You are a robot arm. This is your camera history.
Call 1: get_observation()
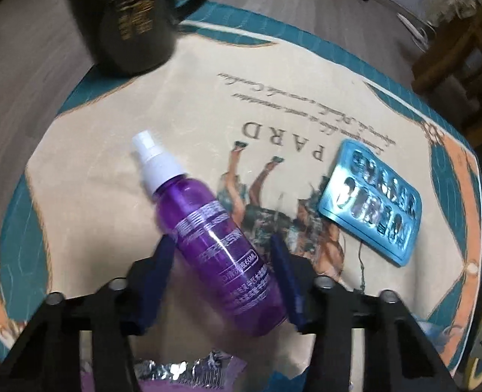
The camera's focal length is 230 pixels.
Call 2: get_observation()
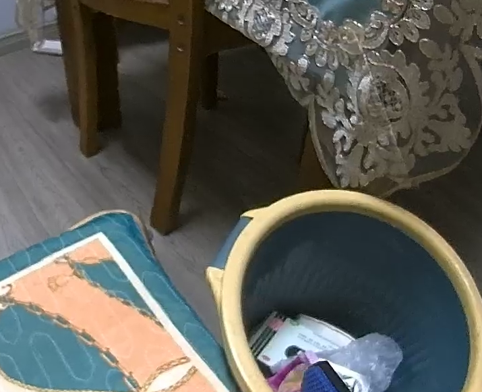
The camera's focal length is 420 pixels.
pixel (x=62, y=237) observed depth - 38 centimetres.
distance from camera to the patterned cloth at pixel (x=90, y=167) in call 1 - 13 centimetres.
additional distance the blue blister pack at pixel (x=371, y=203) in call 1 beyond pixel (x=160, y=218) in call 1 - 4 centimetres.
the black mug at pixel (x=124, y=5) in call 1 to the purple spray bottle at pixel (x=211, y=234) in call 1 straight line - 14 centimetres.
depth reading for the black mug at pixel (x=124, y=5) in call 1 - 9 centimetres.
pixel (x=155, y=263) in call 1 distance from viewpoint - 8 centimetres.
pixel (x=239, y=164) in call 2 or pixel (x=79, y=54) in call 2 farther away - Pixel (x=239, y=164) in call 2.
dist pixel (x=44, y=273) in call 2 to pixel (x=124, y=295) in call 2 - 8 centimetres.
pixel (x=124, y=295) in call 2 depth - 34 centimetres.
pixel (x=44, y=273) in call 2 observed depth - 35 centimetres.
